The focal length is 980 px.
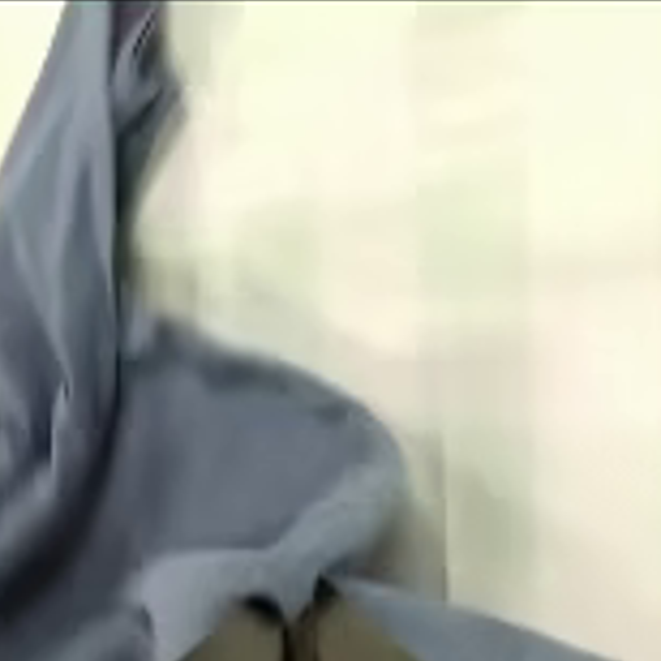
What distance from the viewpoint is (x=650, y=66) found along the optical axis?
283 millimetres

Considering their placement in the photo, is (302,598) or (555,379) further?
(555,379)

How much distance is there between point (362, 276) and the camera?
0.341 meters

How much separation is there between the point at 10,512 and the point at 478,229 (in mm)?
237

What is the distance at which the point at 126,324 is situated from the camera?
0.394m

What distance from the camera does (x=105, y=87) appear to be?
38.8cm

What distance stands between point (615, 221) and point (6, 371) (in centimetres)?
25.9

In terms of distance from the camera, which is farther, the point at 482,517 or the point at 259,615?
the point at 482,517

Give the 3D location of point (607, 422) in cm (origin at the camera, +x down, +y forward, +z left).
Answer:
(2.7, 29.3, -8.2)

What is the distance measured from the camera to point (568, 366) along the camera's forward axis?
30.0 cm

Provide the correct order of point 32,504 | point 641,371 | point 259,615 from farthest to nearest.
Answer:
1. point 32,504
2. point 641,371
3. point 259,615

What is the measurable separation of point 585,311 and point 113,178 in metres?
0.197

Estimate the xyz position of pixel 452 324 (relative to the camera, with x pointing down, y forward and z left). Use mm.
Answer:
(-2, 322, -39)

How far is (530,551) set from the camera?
31.0cm

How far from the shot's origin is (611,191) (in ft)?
0.953

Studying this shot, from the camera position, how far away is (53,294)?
0.392 meters

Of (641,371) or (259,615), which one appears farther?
(641,371)

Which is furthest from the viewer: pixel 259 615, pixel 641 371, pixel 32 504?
pixel 32 504

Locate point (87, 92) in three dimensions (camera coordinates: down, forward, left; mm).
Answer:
(-93, 390, 95)

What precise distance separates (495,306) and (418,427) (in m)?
0.049

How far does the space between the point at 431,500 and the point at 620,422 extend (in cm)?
7.0

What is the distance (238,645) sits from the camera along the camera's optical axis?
152 mm

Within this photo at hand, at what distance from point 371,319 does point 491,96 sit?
0.081 metres
